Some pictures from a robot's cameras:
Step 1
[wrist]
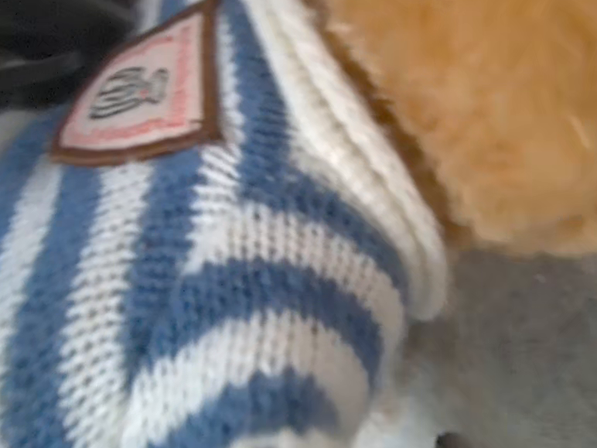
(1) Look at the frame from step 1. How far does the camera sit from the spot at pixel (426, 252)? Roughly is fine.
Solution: 81 mm
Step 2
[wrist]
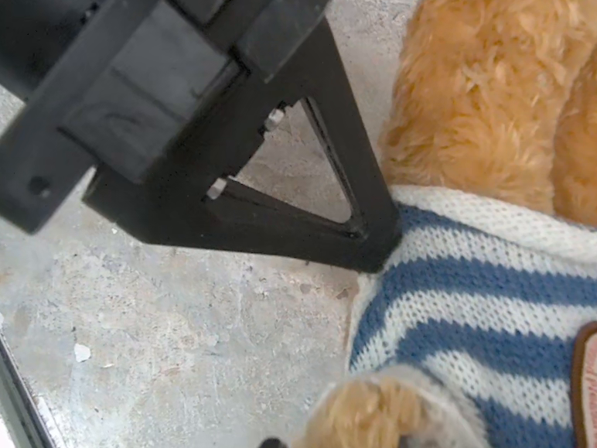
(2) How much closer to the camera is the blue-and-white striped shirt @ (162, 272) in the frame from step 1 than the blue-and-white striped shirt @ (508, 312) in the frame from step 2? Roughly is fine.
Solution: 60 mm
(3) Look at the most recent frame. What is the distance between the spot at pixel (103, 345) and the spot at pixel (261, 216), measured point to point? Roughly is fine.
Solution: 141 mm
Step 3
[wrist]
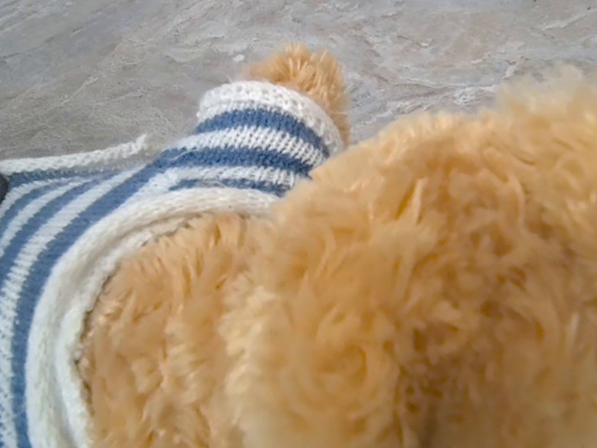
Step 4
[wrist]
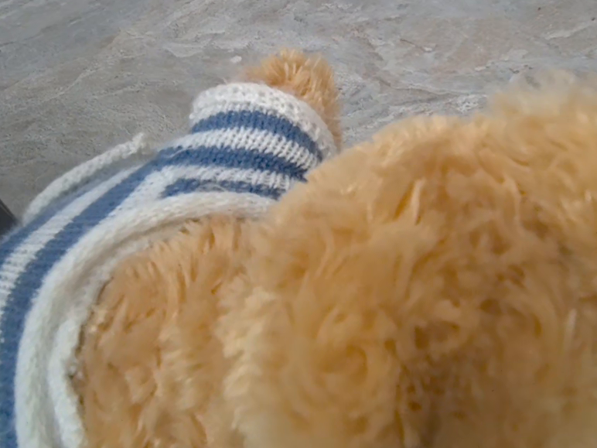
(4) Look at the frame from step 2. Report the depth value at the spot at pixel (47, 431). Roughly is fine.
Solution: 235 mm
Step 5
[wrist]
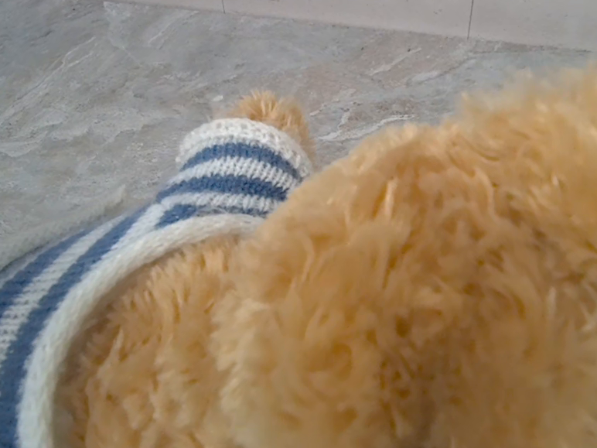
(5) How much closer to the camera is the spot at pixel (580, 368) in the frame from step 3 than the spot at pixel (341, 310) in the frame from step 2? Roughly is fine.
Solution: 165 mm
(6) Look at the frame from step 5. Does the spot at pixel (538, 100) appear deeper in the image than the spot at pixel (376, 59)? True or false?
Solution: false
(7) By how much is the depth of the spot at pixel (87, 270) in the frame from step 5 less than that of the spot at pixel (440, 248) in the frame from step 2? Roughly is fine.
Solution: 33 mm
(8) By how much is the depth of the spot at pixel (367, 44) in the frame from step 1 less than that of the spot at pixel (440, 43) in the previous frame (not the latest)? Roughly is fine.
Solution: 403 mm
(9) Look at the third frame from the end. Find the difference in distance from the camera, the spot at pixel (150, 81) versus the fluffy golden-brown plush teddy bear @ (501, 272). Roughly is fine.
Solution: 415 mm
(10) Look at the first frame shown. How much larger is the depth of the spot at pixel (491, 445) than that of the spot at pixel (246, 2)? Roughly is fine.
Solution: 52 mm
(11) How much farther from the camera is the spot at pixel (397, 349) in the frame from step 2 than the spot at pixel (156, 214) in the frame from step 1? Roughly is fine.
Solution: 55 mm
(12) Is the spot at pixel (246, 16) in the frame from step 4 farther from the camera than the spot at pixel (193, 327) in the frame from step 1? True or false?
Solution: true
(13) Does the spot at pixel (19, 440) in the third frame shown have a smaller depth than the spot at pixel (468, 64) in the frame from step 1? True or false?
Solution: false
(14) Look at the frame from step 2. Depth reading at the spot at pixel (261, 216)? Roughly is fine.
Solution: 140 mm
